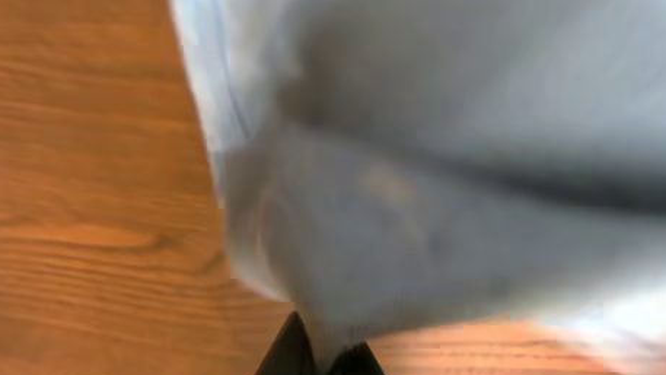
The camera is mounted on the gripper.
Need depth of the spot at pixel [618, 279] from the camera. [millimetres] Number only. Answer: 204
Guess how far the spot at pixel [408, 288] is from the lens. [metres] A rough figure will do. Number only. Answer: 0.22
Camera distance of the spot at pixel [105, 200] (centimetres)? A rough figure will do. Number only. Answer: 25
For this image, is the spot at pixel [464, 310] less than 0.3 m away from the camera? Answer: yes
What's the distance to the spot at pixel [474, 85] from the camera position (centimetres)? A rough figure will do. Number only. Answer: 19
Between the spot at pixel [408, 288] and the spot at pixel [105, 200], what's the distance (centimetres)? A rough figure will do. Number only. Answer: 16
